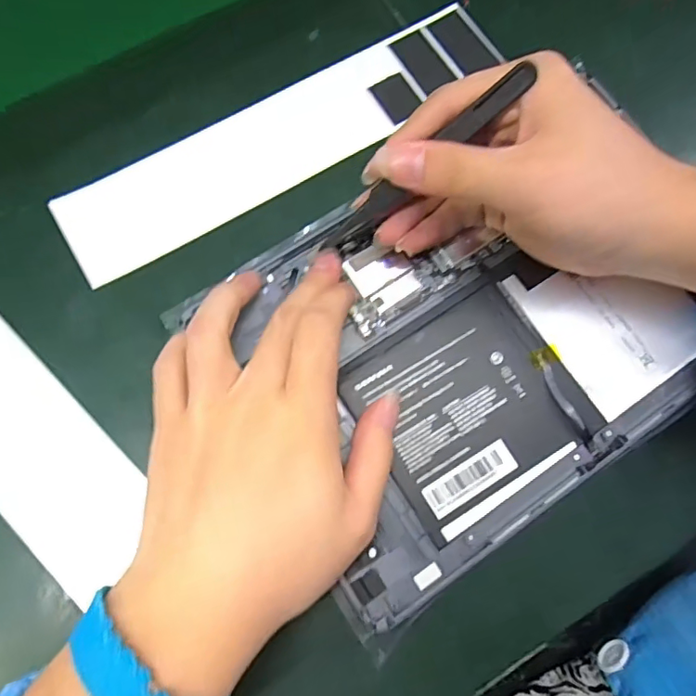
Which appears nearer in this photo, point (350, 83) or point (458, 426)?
point (458, 426)

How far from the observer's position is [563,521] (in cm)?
26.1

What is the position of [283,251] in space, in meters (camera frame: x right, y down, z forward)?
(-0.032, -0.047, 0.265)

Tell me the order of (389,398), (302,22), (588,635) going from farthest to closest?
(588,635), (302,22), (389,398)

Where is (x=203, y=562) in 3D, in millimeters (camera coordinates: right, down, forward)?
(-50, 74, 186)

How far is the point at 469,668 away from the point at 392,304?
174 millimetres

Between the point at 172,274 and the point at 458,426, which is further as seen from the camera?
the point at 172,274

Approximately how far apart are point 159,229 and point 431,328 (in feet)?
0.527

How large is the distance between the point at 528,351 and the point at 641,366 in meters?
0.055

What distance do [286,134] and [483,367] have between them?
178 millimetres

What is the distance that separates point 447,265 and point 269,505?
0.145m

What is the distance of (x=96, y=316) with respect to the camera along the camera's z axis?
282 mm

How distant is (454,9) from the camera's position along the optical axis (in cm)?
33.2

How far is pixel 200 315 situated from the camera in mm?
219

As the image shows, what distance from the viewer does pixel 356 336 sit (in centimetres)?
25.8

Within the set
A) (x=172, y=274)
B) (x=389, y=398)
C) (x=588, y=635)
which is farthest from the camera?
(x=588, y=635)

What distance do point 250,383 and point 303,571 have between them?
0.073 meters

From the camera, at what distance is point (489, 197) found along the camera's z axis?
21.0 cm

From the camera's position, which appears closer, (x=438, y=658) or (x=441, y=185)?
(x=441, y=185)

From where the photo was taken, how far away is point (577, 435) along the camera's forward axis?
0.247m

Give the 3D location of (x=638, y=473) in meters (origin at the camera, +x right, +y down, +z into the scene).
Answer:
(0.145, 0.063, 0.270)

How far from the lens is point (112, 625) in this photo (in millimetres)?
181

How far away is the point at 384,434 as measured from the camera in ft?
0.764
